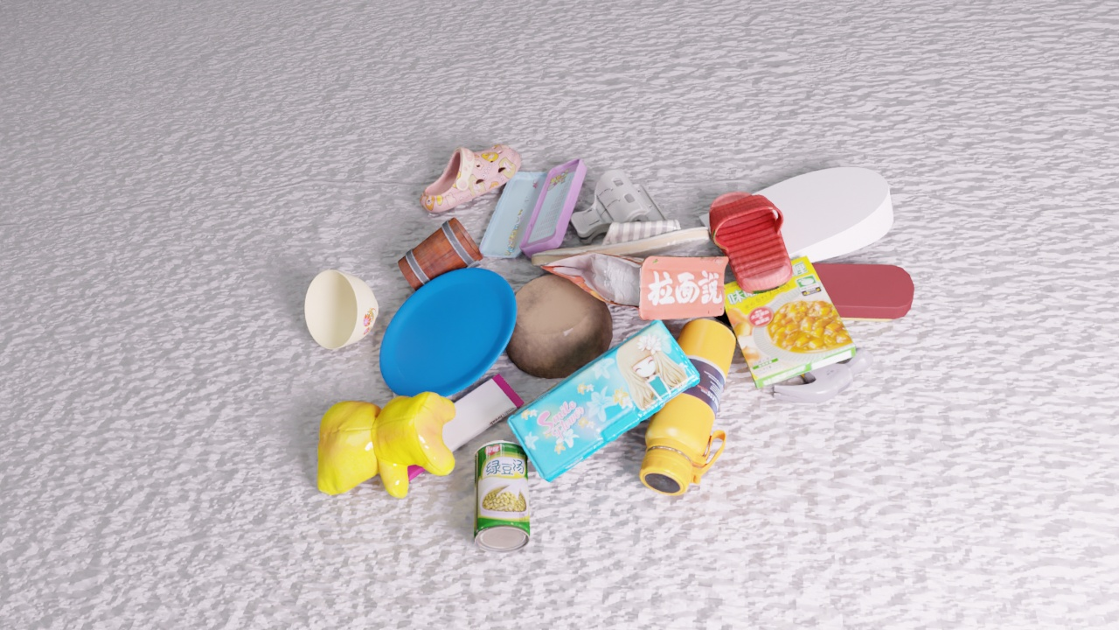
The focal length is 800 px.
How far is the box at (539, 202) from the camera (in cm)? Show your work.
Opposite edges: (483, 255), (584, 163)
Physical size ~ 22.8 cm
Apparent size = sqrt((584 - 483)**2 + (255 - 163)**2) = 137 px
Distance from the camera = focal length * physical size / apparent size = 800 * 22.8 / 137 = 133.1 cm
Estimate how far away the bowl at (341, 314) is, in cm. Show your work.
Opposite edges: (334, 269), (334, 350)
Physical size ~ 12.1 cm
Apparent size = 350 - 269 = 81 px
Distance from the camera = focal length * physical size / apparent size = 800 * 12.1 / 81 = 119.5 cm
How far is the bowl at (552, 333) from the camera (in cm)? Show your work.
Opposite edges: (511, 336), (612, 335)
Physical size ~ 14.6 cm
Apparent size = sqrt((612 - 511)**2 + (336 - 335)**2) = 101 px
Distance from the camera = focal length * physical size / apparent size = 800 * 14.6 / 101 = 115.6 cm
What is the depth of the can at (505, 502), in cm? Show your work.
Opposite edges: (502, 440), (502, 551)
Physical size ~ 13.4 cm
Apparent size = 551 - 440 = 111 px
Distance from the camera = focal length * physical size / apparent size = 800 * 13.4 / 111 = 96.6 cm
